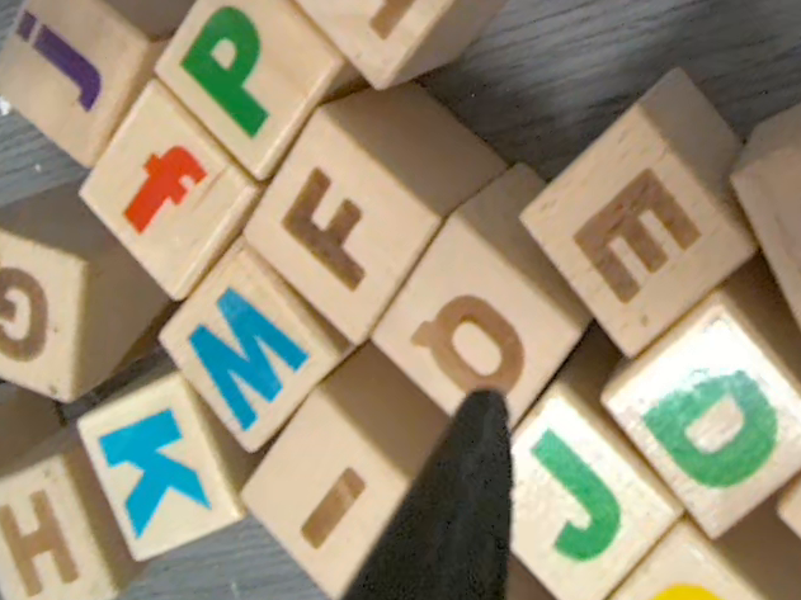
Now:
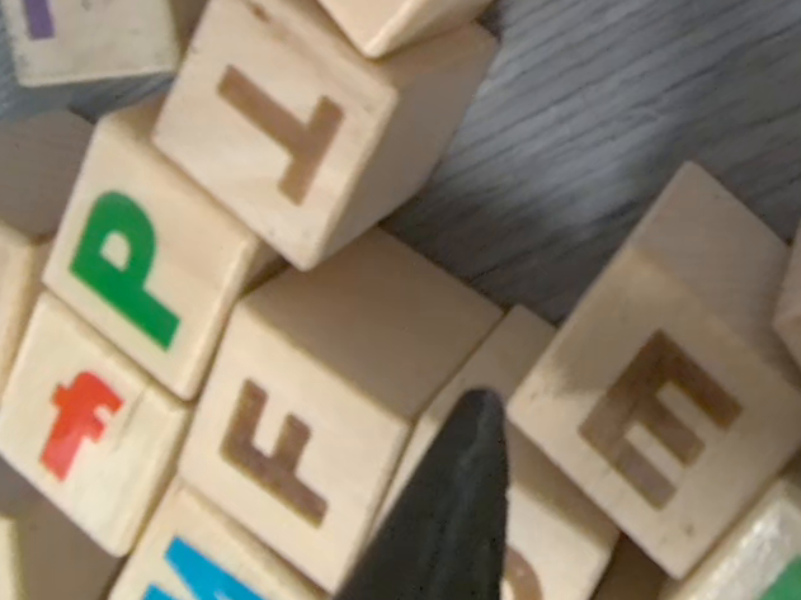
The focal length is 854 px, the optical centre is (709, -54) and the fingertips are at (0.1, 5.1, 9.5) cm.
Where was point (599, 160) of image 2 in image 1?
[605, 57]
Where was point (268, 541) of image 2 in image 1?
[309, 298]
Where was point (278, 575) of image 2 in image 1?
[312, 326]
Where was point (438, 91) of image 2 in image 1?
out of view
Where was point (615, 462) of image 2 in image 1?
[597, 263]
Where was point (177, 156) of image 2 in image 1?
out of view
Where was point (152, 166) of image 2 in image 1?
out of view
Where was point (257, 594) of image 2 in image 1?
[290, 340]
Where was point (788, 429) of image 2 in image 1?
[730, 254]
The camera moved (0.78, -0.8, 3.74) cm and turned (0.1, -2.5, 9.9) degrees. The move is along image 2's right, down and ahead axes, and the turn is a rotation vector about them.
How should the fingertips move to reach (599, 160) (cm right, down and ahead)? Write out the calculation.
Same point in image 1: (605, 57)
Lens distortion: small
Without the rotation = (605, 57) rotated by (-0.1, 2.5, -9.9) degrees = (663, 71)
Shift in y = 71 - 160 = -89 px
Pixels from centre = 71 - (-54) = 125 px
Depth = (focal length * move down - pixels from centre * move ahead) / shift = (854 * (-0.8) - 125 * 3.74) / (-89) = (-683.2 - 467.5) / (-89) = -1150.7 / (-89) = 12.9 cm
Right of the camera: about -1.7 cm
Down from the camera: about 3.0 cm
From the fingertips = (right, down, depth) - fingertips = (-1.7, 3.0, 12.9) - (0.1, 5.1, 9.5) = (-1.8, -2.1, 3.4) cm
If I closed now, would that point be between the fingertips? no
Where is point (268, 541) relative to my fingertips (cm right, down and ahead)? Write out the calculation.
Same point in image 1: (309, 298)
Lens distortion: small
Without the rotation = (309, 298) rotated by (-0.1, 2.5, -9.9) degrees = (418, 353)
Shift in y = 353 - 541 = -188 px
Pixels from centre = 353 - (-54) = 407 px
Depth = (focal length * move down - pixels from centre * move ahead) / shift = (854 * (-0.8) - 407 * 3.74) / (-188) = (-683.2 - 1522.18) / (-188) = -2205.38 / (-188) = 11.7 cm
Right of the camera: about -6.0 cm
Down from the camera: about 7.6 cm
From the fingertips = (right, down, depth) - fingertips = (-6.0, 7.6, 11.7) - (0.1, 5.1, 9.5) = (-6.1, 2.5, 2.2) cm
If I closed now, would that point be between the fingertips? no
